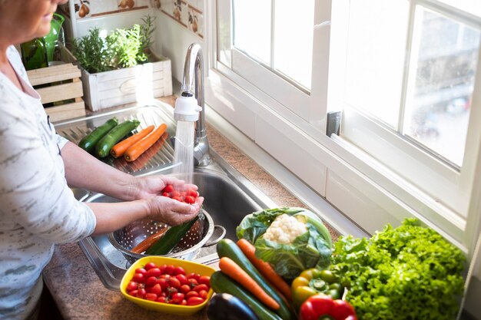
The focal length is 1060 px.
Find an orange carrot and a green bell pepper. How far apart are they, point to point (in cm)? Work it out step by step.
Orange carrot: pixel (264, 268), depth ≈ 208.3 cm
Green bell pepper: pixel (314, 285), depth ≈ 201.0 cm
Gap across the image ≈ 9.6 cm
Depth gap = 208.3 - 201.0 = 7.3 cm
Distance = √(gap across the image² + depth gap²) = √(9.6² + 7.3²) = 12.1 cm
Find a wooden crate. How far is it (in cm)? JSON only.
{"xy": [127, 84], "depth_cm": 290.2}
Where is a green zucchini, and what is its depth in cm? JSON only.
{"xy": [170, 239], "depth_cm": 241.1}
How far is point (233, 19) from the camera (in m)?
2.680
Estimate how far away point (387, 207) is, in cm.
218.8
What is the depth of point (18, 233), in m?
2.139
